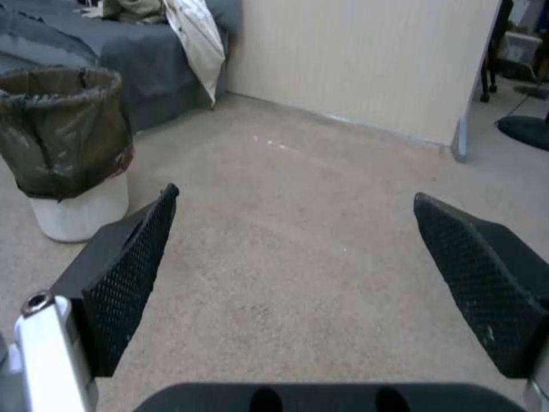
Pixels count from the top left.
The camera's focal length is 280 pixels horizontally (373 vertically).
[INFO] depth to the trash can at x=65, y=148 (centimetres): 53.8
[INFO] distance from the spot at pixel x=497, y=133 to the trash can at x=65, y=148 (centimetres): 186.0
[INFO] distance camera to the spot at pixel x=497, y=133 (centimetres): 148.4
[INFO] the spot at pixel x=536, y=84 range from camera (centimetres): 267.5
